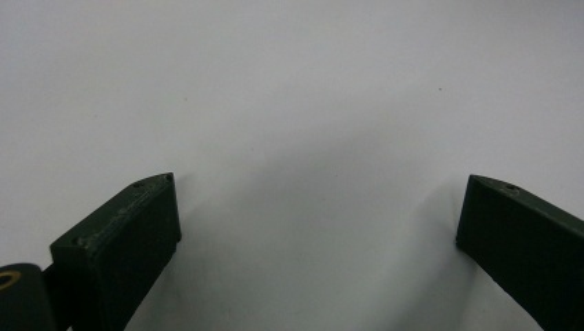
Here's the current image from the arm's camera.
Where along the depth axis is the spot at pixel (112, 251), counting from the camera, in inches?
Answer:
approximately 2.2 in
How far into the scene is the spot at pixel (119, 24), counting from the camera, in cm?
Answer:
approximately 14.7 cm
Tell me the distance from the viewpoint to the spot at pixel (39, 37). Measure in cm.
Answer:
approximately 14.2 cm
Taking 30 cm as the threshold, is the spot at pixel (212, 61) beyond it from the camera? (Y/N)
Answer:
N
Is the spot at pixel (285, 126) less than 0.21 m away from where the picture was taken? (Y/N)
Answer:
Y
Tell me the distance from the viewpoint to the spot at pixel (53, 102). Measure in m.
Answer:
approximately 0.125 m
